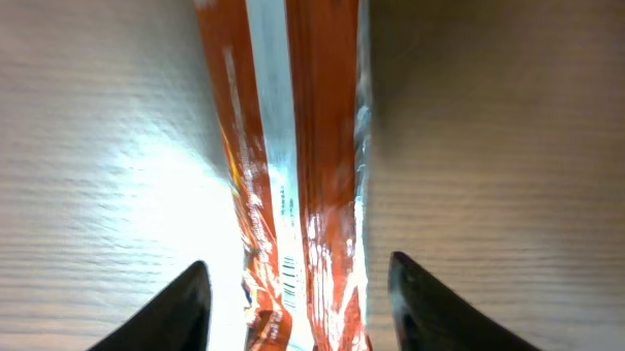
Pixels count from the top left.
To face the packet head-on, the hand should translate 0.1cm left and 6.8cm up.
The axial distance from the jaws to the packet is 1.0cm.
